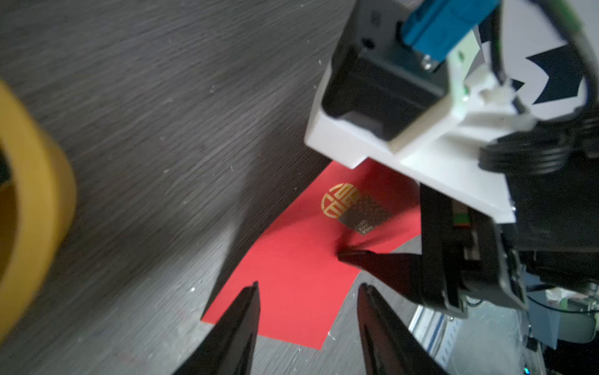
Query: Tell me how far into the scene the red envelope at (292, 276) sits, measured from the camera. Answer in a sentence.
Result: The camera's distance to the red envelope comes out to 15.6 centimeters.
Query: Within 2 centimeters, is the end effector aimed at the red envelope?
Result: No
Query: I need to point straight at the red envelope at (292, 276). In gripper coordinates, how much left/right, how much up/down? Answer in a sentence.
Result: It's 0.9 centimeters to the left and 4.1 centimeters down in the gripper's frame.
